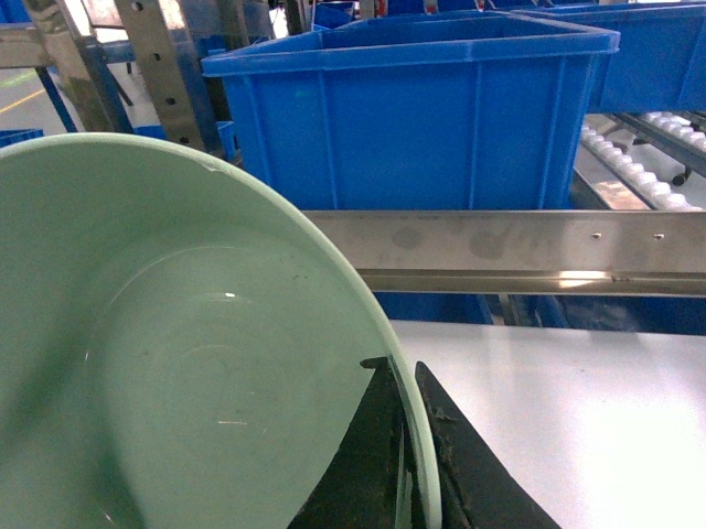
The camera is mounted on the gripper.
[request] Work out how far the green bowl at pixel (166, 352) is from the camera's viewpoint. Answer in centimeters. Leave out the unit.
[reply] 11.7
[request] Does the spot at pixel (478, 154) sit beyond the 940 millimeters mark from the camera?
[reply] no
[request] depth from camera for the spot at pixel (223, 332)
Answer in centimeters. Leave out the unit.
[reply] 11.4
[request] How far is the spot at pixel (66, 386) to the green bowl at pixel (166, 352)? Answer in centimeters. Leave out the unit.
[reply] 3.0
